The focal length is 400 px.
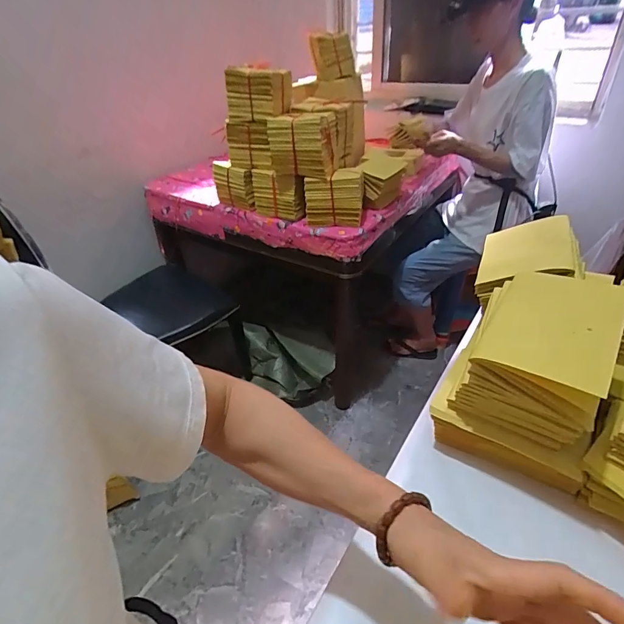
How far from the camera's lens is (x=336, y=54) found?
1466 mm

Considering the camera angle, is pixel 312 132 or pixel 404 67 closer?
pixel 312 132

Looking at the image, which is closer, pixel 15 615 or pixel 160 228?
pixel 15 615

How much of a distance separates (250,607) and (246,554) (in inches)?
5.88

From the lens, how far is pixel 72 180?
1.826 metres

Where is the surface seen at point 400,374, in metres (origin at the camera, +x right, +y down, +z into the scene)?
(0.418, 0.295, 1.884)

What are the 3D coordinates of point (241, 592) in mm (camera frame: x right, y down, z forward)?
(-208, 826, 1173)

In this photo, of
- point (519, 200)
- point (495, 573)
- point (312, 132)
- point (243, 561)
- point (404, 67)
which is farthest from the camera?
point (404, 67)

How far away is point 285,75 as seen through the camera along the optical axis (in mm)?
1111

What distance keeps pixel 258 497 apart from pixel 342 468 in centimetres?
123.1

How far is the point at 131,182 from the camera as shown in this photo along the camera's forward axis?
1.790 m

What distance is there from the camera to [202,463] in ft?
5.044

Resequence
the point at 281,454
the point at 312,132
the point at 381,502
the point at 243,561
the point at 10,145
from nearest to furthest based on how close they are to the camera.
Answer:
the point at 381,502, the point at 281,454, the point at 312,132, the point at 243,561, the point at 10,145

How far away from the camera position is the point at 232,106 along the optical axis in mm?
1246

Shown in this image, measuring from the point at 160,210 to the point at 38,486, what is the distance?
163.2 cm

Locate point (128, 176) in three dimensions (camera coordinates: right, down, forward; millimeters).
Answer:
(-824, -606, 1786)

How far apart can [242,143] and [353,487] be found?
1.217 m

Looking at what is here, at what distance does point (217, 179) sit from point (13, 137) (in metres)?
1.106

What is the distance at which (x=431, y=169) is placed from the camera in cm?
177.5

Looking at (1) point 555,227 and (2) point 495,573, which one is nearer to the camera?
(2) point 495,573

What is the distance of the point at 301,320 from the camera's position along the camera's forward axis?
2.303 m

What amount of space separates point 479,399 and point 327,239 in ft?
2.856

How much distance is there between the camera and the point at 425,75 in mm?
2119
